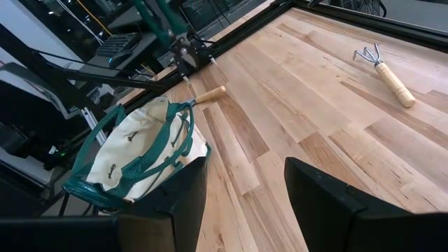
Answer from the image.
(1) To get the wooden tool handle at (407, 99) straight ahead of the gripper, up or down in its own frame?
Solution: Down
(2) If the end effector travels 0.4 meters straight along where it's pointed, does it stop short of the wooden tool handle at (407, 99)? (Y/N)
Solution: N
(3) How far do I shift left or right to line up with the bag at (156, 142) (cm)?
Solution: 11.3 centimeters to the left
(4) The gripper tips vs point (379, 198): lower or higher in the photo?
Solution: Higher
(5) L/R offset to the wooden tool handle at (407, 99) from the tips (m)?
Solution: 0.250 meters to the right
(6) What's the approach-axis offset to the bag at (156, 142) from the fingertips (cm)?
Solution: Approximately 19.6 centimeters
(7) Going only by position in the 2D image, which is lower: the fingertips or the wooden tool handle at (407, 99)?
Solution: The fingertips
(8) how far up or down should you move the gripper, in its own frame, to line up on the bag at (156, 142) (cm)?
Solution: 7.8 centimeters down
